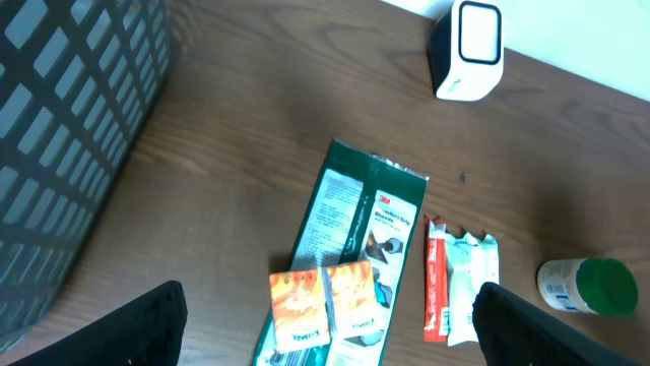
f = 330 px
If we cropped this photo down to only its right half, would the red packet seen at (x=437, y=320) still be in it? yes
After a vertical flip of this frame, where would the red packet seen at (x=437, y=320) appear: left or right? right
